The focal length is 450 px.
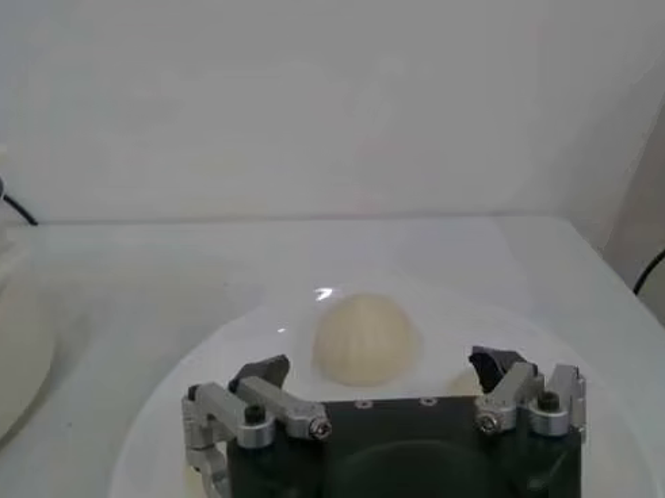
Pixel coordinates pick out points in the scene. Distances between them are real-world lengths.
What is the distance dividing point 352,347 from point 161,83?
40.5 centimetres

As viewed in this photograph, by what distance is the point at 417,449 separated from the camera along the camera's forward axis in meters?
0.14

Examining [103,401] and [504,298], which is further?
[504,298]

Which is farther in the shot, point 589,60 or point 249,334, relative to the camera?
point 589,60

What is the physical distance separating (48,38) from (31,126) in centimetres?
11.7

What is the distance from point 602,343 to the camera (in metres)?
0.37

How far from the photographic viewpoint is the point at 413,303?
424 millimetres

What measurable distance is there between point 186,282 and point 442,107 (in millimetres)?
364

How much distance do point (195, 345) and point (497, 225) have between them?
404 millimetres

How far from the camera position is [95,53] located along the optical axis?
53.6cm

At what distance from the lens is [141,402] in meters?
0.35

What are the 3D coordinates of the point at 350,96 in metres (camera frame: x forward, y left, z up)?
(0.541, -0.022, 0.184)

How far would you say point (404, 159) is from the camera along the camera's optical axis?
57.7cm

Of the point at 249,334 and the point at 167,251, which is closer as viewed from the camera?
the point at 249,334

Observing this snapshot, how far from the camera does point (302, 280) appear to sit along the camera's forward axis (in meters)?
0.49

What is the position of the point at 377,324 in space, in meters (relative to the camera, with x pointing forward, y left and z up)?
(0.366, -0.037, -0.062)

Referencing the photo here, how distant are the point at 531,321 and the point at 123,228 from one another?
0.53 metres

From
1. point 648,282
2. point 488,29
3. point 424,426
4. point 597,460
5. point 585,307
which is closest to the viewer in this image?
point 424,426

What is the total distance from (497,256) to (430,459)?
421mm

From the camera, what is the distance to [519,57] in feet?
1.66

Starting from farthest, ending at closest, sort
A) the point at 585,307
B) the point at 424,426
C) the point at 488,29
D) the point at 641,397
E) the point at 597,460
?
1. the point at 488,29
2. the point at 585,307
3. the point at 641,397
4. the point at 597,460
5. the point at 424,426

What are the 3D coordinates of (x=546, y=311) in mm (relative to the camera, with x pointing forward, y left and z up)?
(417, -207, -61)

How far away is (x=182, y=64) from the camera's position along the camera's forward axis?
53.6 centimetres
